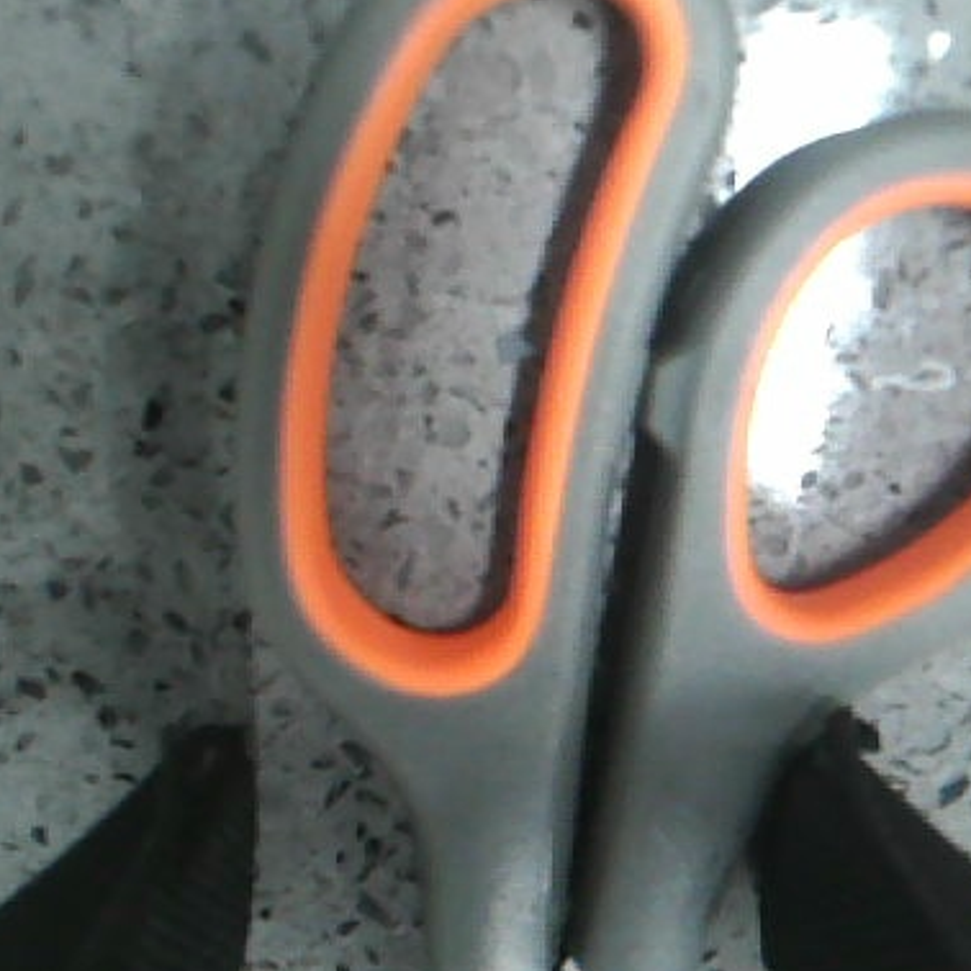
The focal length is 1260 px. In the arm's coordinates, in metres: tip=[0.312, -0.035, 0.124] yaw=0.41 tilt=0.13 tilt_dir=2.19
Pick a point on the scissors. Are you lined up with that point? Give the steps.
Scissors: at (566, 926)
Spot straight below the gripper: (509, 818)
Gap right in the picture ≈ 0.006 m
Gap up in the picture ≈ -0.011 m
Picture right, in the arm's axes = (cos(yaw), sin(yaw)) = (cos(0.41), sin(0.41)) = (0.917, 0.399)
Picture up, in the arm's axes = (-sin(yaw), cos(yaw)) = (-0.399, 0.917)
Move = gap right * picture right + gap up * picture up = 0.006 * (0.917, 0.399) + (-0.011) * (-0.399, 0.917) = (0.010, -0.008) m
Target = tip + move = (0.312, -0.035) + (0.010, -0.008) = (0.322, -0.043) m
Distance to move = sqrt(0.010^2 + (-0.008)^2) = 0.013 m
Lined up (within 0.02 m)? 0.013 < 0.02, so yes
